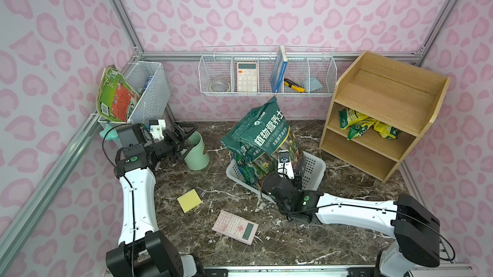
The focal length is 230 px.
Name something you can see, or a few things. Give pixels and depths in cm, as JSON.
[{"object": "clear glass bowl", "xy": [216, 86], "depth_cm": 98.4}, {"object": "yellow utility knife", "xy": [296, 87], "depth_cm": 98.4}, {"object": "pink calculator in basket", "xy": [247, 80], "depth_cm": 96.5}, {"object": "blue book", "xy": [279, 67], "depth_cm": 89.3}, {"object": "green red snack bag", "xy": [115, 98], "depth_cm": 74.4}, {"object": "white mesh side basket", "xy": [153, 85], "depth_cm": 89.0}]
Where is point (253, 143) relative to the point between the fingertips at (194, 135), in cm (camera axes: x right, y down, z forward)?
19.9, 2.7, -1.1
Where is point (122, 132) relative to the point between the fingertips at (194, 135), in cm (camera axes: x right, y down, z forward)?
-12.2, -0.6, -18.9
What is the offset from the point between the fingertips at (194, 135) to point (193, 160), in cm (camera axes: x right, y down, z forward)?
-8.3, 10.8, 23.6
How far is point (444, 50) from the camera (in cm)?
87.6
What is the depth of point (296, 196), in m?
0.619
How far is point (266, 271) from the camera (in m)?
0.778
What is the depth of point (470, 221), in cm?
77.5
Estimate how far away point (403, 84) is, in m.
0.906
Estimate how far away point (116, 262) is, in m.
0.383
